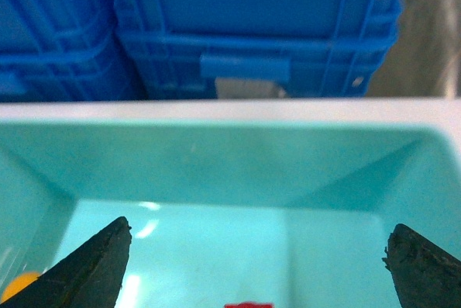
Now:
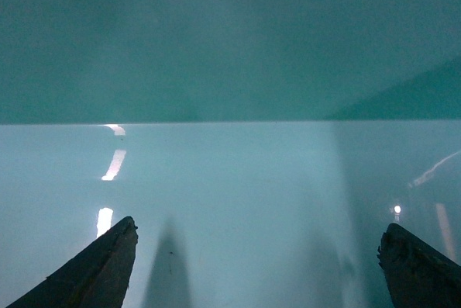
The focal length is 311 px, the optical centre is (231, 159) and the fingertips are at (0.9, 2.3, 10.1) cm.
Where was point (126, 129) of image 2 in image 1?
[158, 207]
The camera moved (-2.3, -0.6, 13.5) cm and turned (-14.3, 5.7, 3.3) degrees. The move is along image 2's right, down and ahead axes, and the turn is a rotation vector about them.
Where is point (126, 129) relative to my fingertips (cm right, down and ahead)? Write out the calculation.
Match in image 1: (158, 207)
Lens distortion: small
Without the rotation = (158, 207) rotated by (14.3, -5.7, -3.3) degrees = (126, 134)
Shift in y = 134 − 129 = 5 px, too small to triangulate
Depth by eye ≈ 13.9 cm
Right of the camera = (x − centre x) × depth ÷ focal length = (126 − 231) × 13.9 ÷ 311 = -4.7 cm
Down from the camera = (y − centre y) × depth ÷ focal length = (129 − 159) × 13.9 ÷ 311 = -1.3 cm
From the fingertips = (right, down, depth) − fingertips = (-4.7, -1.3, 13.9) − (0.9, 2.3, 10.1) = (-5.6, -3.6, 3.8) cm
Between the fingers? no
